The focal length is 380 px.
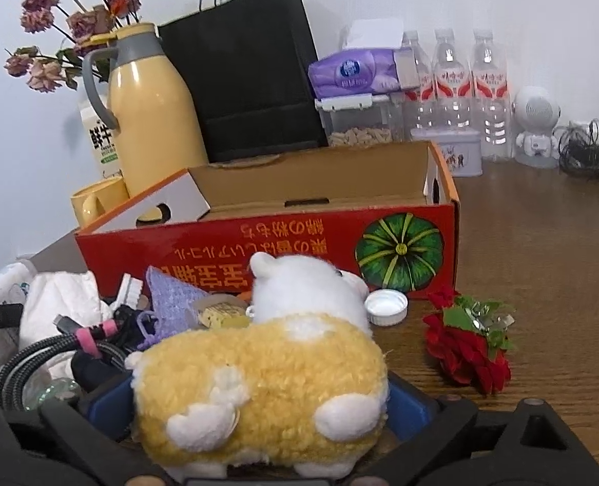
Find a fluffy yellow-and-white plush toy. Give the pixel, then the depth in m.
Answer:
(264, 391), 0.101 m

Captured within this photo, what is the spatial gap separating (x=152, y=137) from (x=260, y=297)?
0.443 meters

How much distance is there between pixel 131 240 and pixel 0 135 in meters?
1.115

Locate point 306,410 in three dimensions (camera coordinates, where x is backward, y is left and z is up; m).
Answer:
(-0.099, -0.003, -0.046)

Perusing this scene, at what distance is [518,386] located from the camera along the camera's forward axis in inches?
6.79

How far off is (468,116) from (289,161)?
1.055 feet

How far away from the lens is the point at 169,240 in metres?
0.289

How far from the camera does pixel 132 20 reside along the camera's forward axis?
0.542 metres

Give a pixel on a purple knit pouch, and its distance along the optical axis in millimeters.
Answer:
(171,299), 234 millimeters

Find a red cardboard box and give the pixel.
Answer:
(269, 248)

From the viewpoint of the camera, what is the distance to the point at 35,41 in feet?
2.515

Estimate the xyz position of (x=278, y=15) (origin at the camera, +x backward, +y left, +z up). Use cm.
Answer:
(-51.2, 2.3, 35.2)

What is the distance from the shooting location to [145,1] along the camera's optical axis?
65.5 cm

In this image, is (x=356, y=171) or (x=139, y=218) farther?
(x=356, y=171)

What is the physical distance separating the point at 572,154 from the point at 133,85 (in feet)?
2.310

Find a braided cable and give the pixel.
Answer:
(38, 366)

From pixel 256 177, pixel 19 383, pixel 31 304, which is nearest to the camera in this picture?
pixel 19 383

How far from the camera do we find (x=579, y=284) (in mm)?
239

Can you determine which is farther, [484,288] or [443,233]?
[484,288]

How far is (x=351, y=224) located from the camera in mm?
247

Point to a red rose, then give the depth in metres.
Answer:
(469,350), 0.161 metres

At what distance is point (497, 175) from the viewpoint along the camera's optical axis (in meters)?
0.508
